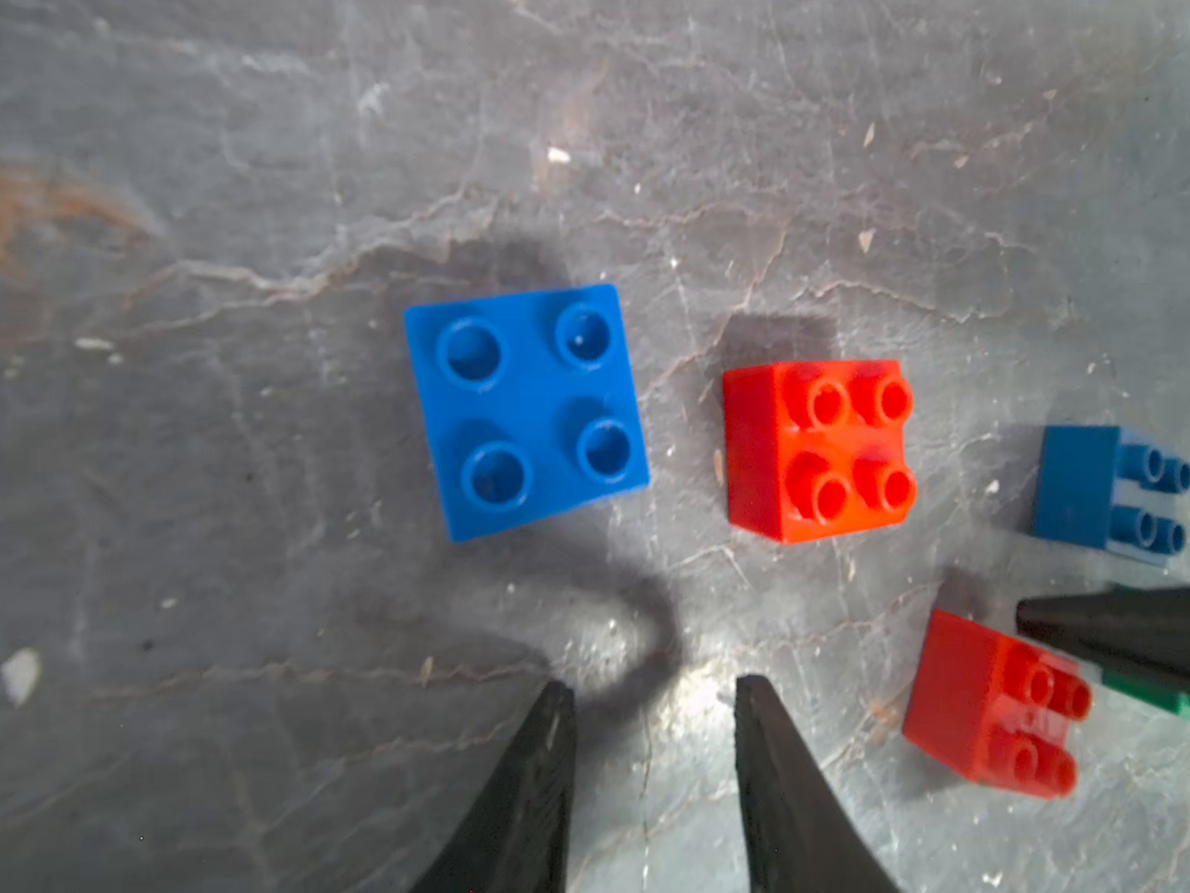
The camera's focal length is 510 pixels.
Before I pick it up, is the red brick at (821, 451) wider than 7 cm? Yes or no?
Answer:
no
how far between the red brick at (821, 451) and the blue brick at (526, 411)
Answer:
6 cm
